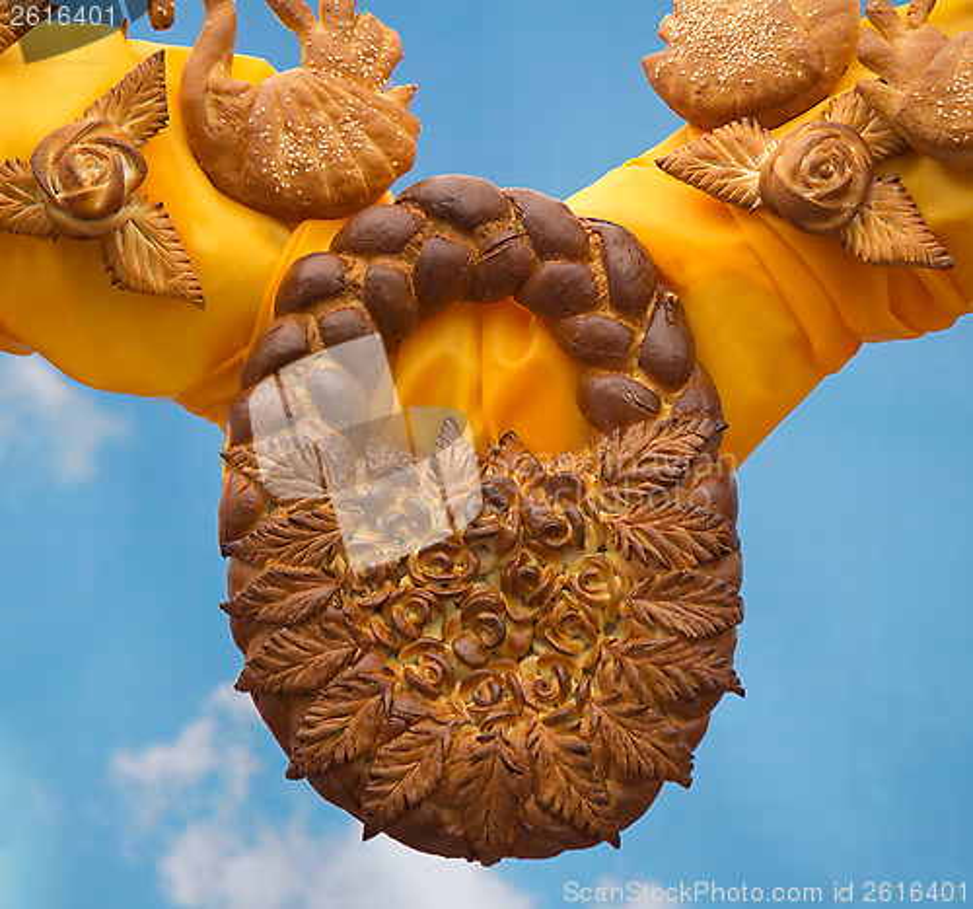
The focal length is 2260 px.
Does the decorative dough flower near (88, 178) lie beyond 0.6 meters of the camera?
Yes.
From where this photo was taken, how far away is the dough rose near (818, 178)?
1.50 meters.
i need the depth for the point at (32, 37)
1.56 meters.
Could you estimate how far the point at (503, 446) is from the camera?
1.54 meters.
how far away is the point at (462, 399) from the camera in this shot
1.57 meters.
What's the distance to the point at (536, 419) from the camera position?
1.57 meters.
